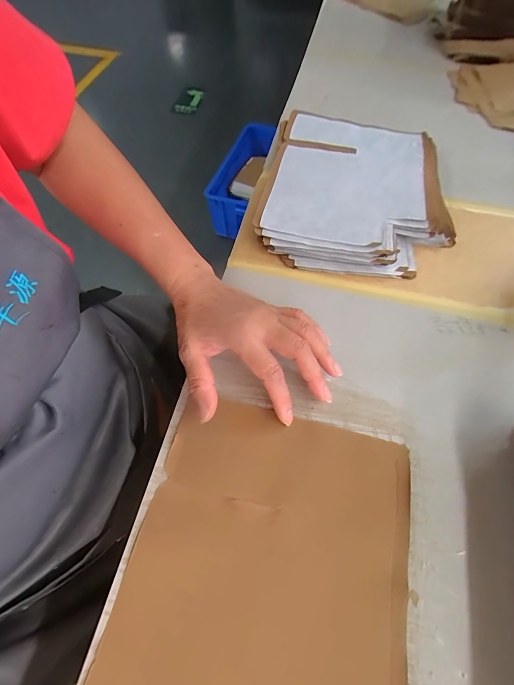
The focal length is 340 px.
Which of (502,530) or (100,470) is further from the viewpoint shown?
(100,470)

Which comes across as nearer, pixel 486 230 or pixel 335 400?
pixel 335 400

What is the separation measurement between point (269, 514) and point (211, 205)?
4.021ft

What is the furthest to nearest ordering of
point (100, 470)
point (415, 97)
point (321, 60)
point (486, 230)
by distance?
point (321, 60) > point (415, 97) > point (486, 230) > point (100, 470)

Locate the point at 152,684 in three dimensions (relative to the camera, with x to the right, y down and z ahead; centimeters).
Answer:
(-6.6, 21.6, 21.2)

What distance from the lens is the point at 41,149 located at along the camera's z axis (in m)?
0.261

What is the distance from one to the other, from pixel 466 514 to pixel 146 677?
0.252 meters

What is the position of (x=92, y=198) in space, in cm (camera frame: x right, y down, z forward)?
(-15.1, -13.3, 30.9)

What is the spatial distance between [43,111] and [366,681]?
447 mm

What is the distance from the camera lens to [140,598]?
23.3cm

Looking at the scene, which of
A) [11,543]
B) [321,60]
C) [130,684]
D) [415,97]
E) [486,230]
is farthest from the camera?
[321,60]

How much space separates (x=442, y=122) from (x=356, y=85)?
0.217m

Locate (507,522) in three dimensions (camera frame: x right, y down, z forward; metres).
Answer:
(0.194, 0.140, 0.261)

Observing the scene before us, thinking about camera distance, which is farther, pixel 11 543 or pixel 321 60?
pixel 321 60

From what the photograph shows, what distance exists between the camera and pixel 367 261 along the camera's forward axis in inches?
14.28

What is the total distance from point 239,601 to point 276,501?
69 mm

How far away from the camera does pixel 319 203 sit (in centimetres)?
38.5

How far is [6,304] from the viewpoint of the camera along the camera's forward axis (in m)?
0.202

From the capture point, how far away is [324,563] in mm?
235

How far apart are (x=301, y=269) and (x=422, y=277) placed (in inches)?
5.20

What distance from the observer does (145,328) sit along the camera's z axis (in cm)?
44.1

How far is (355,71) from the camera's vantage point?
687mm

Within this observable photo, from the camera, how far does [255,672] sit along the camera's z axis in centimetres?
21.6
